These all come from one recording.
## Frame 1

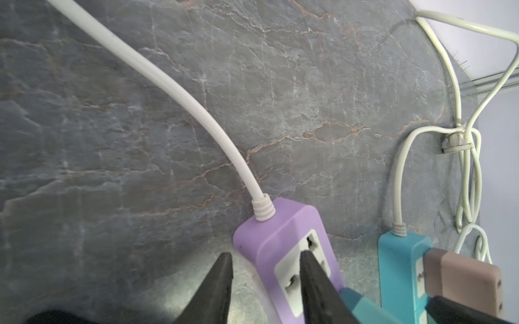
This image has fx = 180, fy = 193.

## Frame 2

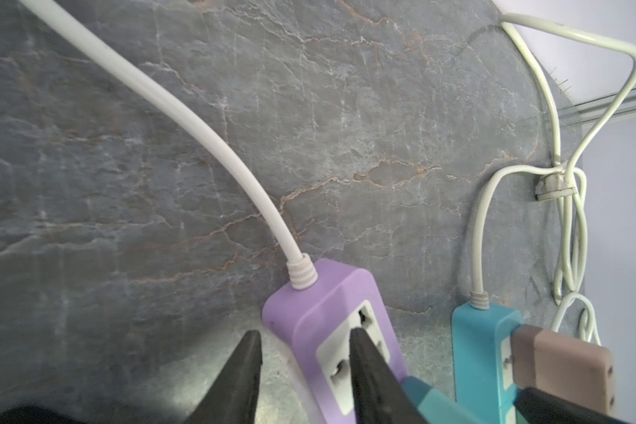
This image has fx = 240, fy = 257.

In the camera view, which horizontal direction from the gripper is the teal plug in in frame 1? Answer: right
